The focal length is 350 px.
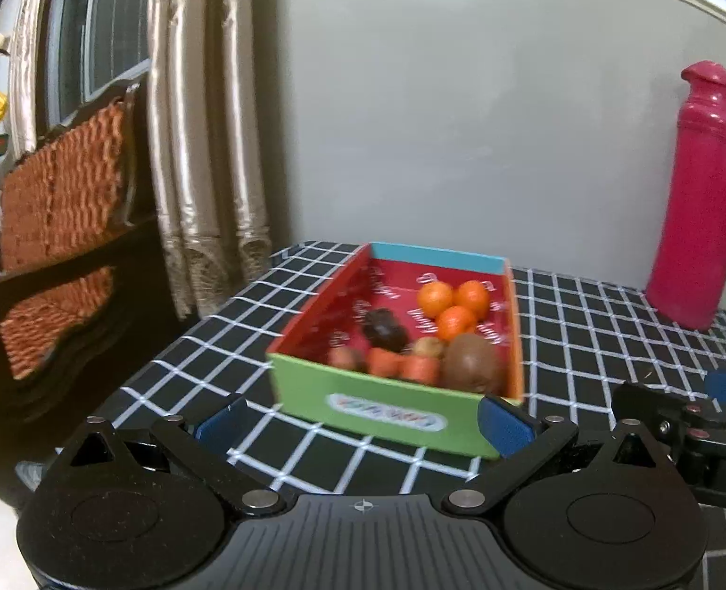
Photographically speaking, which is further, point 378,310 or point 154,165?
point 154,165

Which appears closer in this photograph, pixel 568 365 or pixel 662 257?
pixel 568 365

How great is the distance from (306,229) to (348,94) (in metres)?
0.273

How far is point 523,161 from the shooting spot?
1.553 ft

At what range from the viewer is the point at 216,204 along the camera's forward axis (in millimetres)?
577

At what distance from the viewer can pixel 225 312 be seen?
1.302 ft

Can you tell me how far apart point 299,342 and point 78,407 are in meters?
0.555

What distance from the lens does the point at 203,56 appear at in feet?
1.490

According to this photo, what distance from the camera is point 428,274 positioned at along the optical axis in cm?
42.0

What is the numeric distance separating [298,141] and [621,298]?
604 millimetres

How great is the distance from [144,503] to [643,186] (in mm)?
635

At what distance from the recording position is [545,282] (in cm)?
46.1

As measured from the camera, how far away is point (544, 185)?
18.69 inches

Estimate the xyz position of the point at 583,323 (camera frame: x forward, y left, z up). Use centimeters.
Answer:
(36.6, -26.9, -3.1)

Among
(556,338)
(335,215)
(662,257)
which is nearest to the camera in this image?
(556,338)

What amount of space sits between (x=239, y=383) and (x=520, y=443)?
25.0cm

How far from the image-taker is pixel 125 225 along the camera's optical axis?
0.577 metres

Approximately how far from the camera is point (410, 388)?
200 mm

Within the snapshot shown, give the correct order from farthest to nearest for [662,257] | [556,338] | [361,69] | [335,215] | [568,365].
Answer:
[335,215] > [361,69] > [662,257] > [556,338] > [568,365]

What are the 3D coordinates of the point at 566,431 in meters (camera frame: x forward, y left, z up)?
(0.081, -0.057, -0.038)

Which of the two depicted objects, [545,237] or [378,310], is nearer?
[378,310]

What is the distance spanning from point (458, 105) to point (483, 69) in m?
0.075

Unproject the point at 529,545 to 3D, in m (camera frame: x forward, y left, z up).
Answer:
(0.042, -0.028, -0.041)
